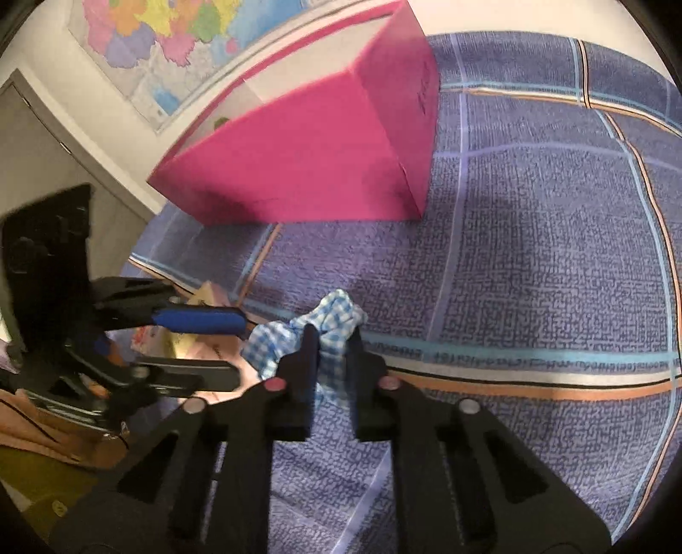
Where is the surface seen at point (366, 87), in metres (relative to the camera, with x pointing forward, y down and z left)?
(0.091, -0.075, -0.015)

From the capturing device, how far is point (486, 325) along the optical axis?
0.353 ft

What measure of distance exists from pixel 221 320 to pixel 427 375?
0.115m

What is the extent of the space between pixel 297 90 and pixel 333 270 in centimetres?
11.3

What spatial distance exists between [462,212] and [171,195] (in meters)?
0.294

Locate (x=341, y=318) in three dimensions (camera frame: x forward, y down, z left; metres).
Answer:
(0.117, 0.023, -0.004)

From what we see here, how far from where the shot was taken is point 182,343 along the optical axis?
0.173m

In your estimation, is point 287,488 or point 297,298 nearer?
point 287,488

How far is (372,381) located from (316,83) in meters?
0.118

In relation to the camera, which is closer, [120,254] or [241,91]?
[241,91]

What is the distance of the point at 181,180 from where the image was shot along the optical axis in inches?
8.31

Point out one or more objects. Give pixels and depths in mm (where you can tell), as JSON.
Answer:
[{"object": "scrunchie", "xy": [328, 324], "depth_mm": 119}, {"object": "map", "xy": [162, 38]}]

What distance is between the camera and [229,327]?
14.3cm

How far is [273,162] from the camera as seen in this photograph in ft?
0.504

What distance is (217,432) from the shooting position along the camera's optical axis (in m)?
0.062

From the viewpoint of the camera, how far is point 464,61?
0.204m

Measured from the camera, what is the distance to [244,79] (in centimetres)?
32.9
